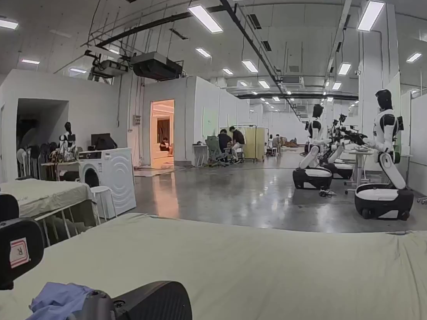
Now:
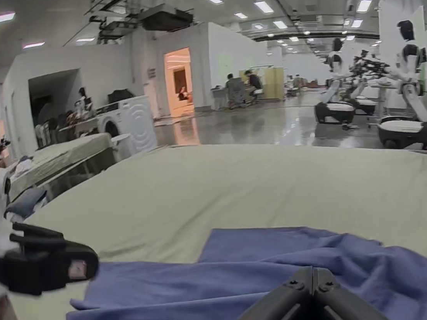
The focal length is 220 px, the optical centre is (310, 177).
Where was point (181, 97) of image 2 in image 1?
[162, 148]
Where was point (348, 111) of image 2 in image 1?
[326, 177]
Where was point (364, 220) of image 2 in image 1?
out of view
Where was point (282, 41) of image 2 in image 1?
[264, 100]
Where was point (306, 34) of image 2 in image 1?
[288, 94]
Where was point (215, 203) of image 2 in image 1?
[199, 299]
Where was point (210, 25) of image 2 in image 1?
[197, 79]
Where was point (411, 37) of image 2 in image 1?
[388, 107]
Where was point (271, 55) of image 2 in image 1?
[253, 112]
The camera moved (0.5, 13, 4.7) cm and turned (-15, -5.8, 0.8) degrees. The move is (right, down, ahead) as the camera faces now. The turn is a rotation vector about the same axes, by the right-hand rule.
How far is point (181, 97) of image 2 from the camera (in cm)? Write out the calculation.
In image 1: (162, 148)
Lens distortion: too large to triangulate
Estimated depth ~ 687.1 cm
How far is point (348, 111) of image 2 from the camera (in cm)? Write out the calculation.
In image 1: (326, 177)
Lens distortion: small
Corrected for the turn = (326, 177) rotated by (15, 5.8, -0.8) degrees = (349, 117)
Shift in y = 117 - 111 = 6 px, too small to triangulate
Estimated depth ~ 370.7 cm
